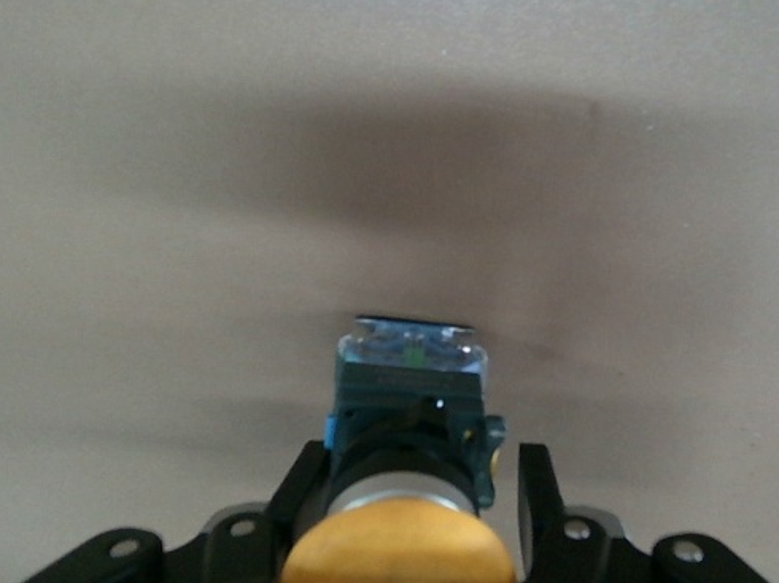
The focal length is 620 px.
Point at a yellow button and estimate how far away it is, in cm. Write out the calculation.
Position in the image: (398, 569)
Endpoints: (283, 564), (512, 564)
Size in the image = 512 − 283 = 229 px
Real size ≈ 3.5 cm
Depth = focal length × real size / size in the image = 620 × 3.5 / 229 = 9.5 cm
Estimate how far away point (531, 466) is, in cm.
14.3
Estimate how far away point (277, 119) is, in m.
0.149
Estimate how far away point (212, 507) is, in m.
0.187
